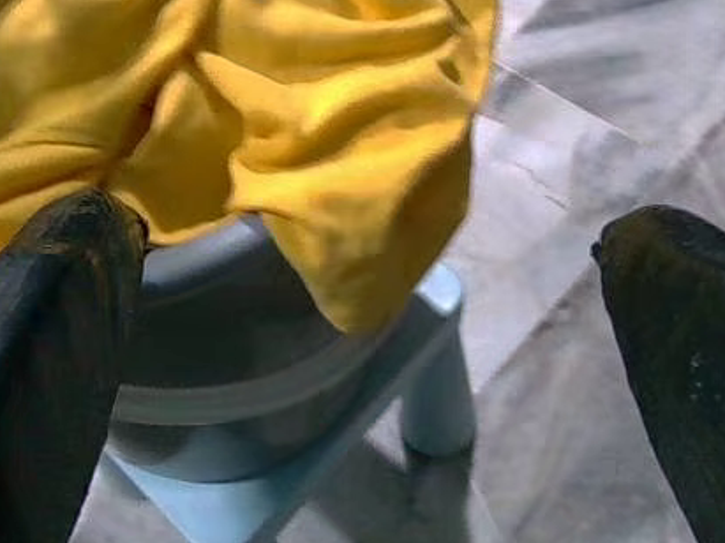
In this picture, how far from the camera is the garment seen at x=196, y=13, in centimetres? 25.2 centimetres
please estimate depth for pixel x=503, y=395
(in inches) 33.4 inches
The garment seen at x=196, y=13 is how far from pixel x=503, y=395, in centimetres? 67.8 centimetres
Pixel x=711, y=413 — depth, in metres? 0.079 metres
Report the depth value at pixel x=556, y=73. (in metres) 1.136 metres
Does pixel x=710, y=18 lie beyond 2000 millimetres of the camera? no
